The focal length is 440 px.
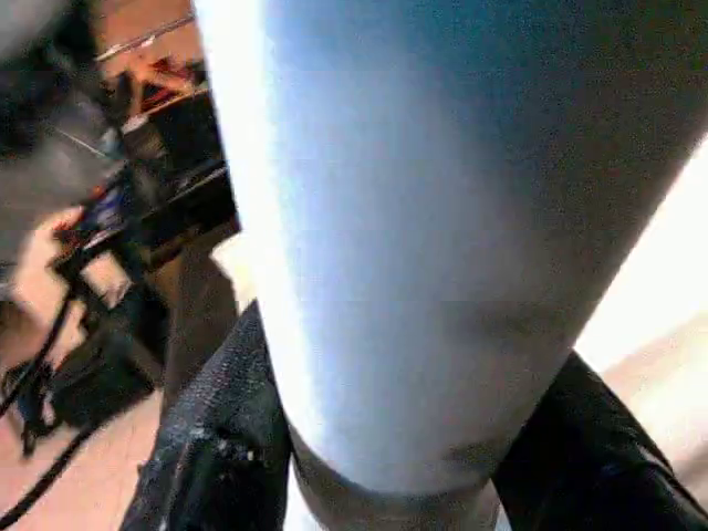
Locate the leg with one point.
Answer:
(420,221)

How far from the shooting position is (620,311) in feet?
0.86
